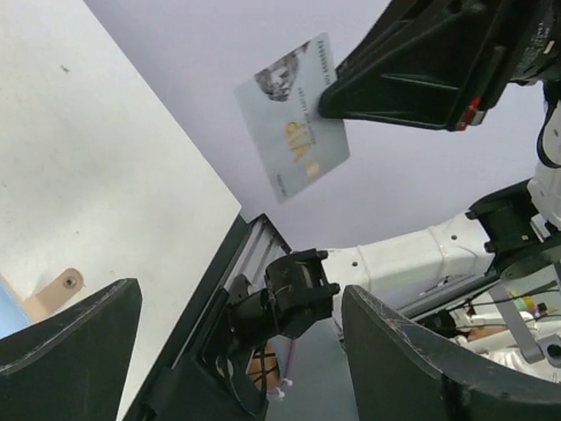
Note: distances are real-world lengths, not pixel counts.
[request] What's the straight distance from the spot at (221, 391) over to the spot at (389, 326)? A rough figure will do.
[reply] about 449 millimetres
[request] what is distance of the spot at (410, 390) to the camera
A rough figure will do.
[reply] about 82 millimetres
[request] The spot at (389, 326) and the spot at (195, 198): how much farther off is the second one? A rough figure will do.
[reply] about 587 millimetres
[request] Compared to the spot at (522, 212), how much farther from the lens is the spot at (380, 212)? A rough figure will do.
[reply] about 309 millimetres
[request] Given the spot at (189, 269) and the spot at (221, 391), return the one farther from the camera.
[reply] the spot at (189, 269)
